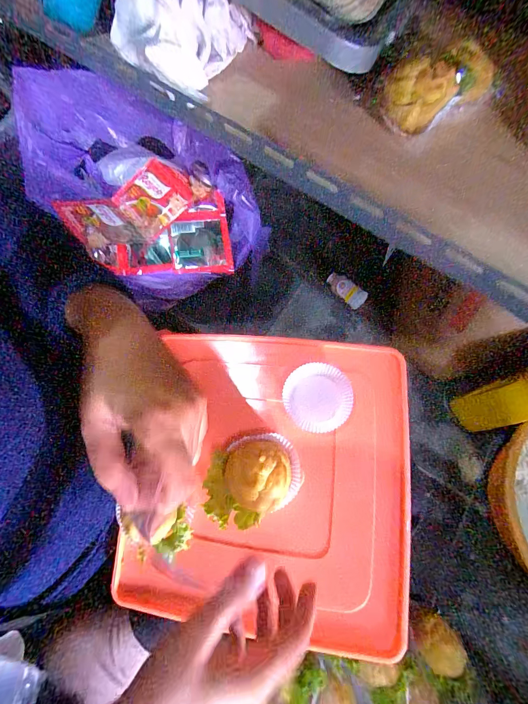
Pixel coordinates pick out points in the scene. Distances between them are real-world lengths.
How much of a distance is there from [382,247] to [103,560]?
0.54 meters

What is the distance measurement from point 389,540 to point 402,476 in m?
0.06

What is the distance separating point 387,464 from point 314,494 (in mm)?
84

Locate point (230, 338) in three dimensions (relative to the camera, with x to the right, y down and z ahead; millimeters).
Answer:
(-40, -17, 383)

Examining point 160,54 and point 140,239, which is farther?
point 140,239

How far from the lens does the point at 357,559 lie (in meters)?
0.32

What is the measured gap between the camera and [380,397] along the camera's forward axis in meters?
0.35

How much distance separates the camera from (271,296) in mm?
569

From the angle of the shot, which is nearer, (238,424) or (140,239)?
(238,424)

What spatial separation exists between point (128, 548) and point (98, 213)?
1.283 ft

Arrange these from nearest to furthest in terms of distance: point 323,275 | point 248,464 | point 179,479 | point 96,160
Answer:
point 179,479, point 248,464, point 96,160, point 323,275

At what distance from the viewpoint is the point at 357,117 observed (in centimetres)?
37.0

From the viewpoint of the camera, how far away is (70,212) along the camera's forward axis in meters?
0.39

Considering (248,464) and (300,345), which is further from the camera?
(300,345)

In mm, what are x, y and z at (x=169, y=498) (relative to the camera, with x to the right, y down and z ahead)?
(-52, 80, 177)

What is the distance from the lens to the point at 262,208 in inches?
16.94

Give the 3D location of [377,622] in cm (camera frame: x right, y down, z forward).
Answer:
(10.4, 24.7, 29.4)

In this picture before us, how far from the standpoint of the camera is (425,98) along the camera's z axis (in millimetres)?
320

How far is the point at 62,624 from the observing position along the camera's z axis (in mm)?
319

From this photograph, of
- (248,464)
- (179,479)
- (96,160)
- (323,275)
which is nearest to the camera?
(179,479)

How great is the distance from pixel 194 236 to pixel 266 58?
21.2 cm

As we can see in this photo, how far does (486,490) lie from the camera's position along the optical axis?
47.2cm

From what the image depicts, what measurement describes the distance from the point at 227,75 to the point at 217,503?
470 mm
